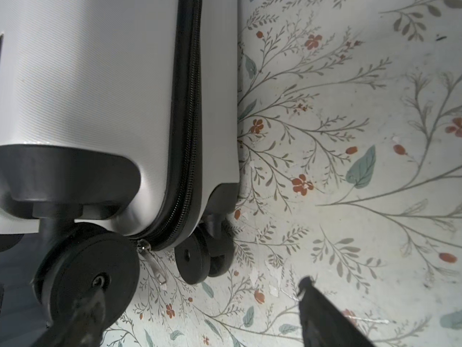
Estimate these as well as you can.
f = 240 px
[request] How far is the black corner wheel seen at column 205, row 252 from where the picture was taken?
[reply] Approximately 0.247 metres
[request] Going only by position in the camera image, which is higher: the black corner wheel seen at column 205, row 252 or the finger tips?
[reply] The black corner wheel seen at column 205, row 252
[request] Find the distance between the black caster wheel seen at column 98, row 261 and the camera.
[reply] Approximately 0.140 metres
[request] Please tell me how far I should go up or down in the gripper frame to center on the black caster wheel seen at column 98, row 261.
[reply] Down: 0.024 metres
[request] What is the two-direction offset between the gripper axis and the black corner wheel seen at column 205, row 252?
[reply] Right: 0.004 metres; down: 0.100 metres
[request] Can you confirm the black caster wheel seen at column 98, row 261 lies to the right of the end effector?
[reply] No
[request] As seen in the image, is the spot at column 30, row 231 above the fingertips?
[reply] Yes
